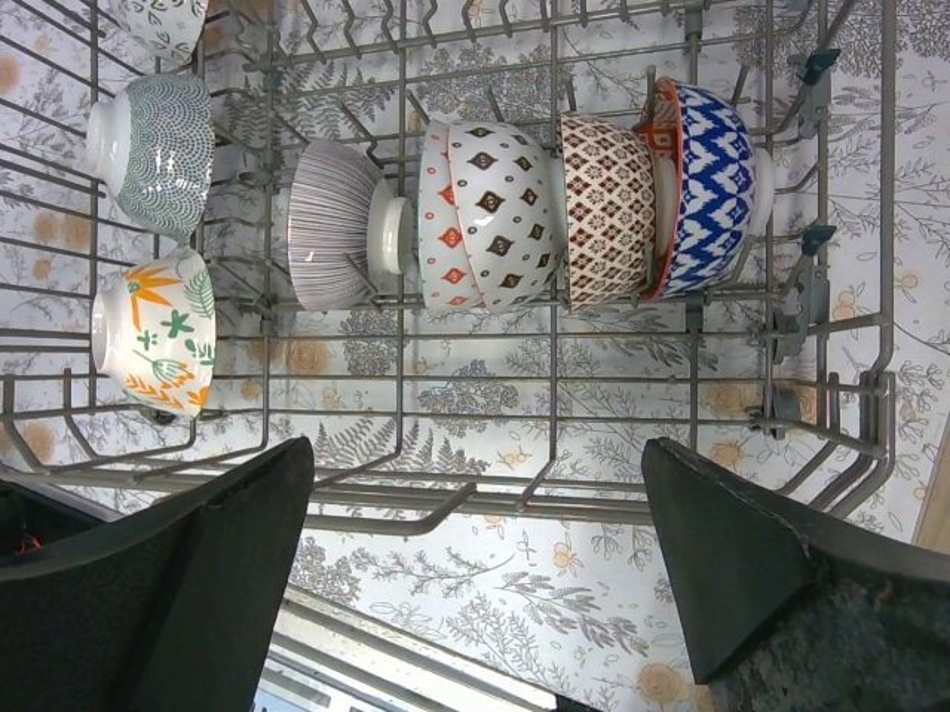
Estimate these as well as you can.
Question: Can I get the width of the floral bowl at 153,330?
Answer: 8 centimeters

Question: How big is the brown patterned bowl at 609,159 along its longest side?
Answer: 9 centimeters

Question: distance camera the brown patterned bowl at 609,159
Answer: 29 centimeters

